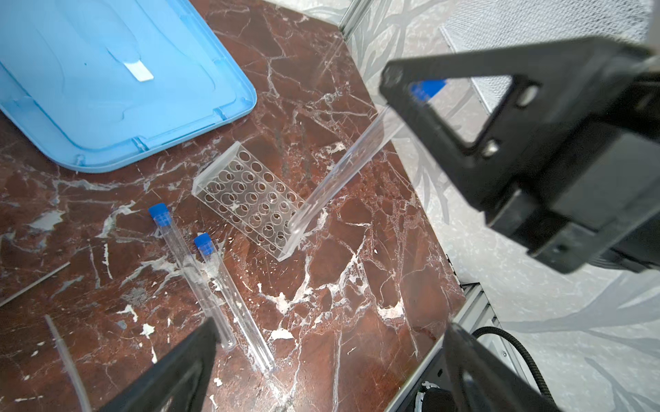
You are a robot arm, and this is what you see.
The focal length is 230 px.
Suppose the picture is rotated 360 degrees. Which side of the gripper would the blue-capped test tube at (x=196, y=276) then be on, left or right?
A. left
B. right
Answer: A
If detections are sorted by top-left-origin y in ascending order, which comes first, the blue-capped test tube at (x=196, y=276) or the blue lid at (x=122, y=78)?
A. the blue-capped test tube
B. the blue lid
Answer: B
